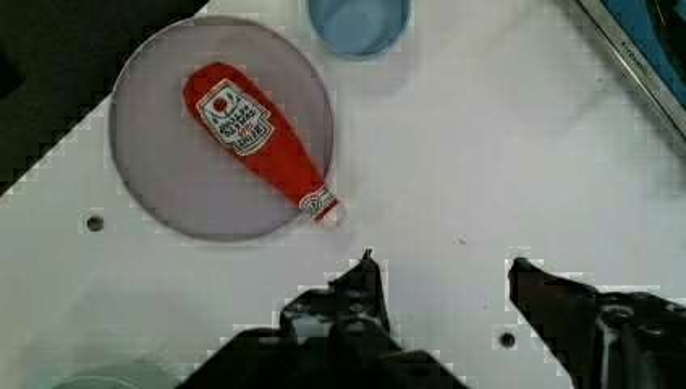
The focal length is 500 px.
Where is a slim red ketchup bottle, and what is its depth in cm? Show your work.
Pixel: (259, 146)
Edges: (195, 72), (341, 218)
Span in the image = sqrt((341 - 195)**2 + (218 - 72)**2) = 206 px
True span ~ 21.4 cm
Depth = focal length * true span / span in the image = 500 * 21.4 / 206 = 51.9 cm
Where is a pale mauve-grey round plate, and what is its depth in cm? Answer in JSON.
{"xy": [152, 170], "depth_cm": 52.4}
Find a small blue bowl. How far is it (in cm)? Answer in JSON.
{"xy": [358, 25], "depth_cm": 54.6}
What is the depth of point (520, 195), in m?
0.568
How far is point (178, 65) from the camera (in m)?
0.509
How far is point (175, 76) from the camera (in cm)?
51.1
